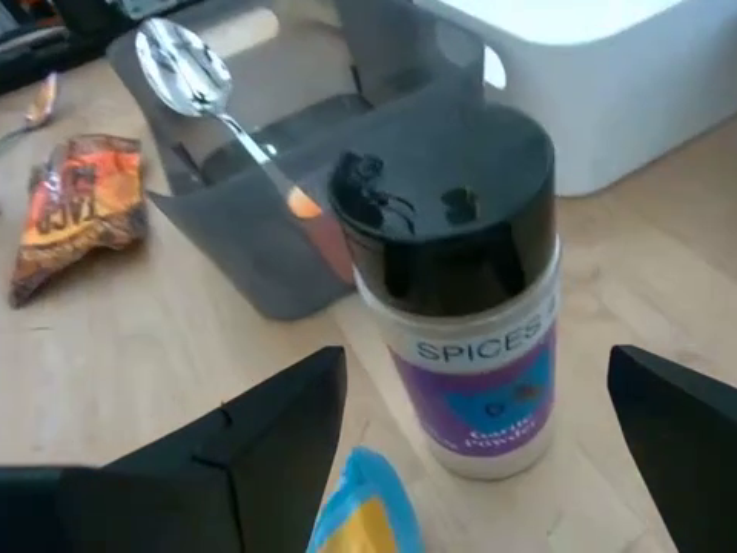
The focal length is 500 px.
Question: To touch the spice jar at (464, 292), would the camera have to travel farther than the spoon at (188, 68) is from it?
Answer: no

Question: To push the spoon at (188, 68) away from the spice jar at (464, 292), which side of the spoon at (188, 68) does my hand go on, left or right, from the camera's view?
Answer: right

Question: If the spoon at (188, 68) were dragged vertically to the bottom of the photo, would the bottom-left quarter contain it?
Answer: yes

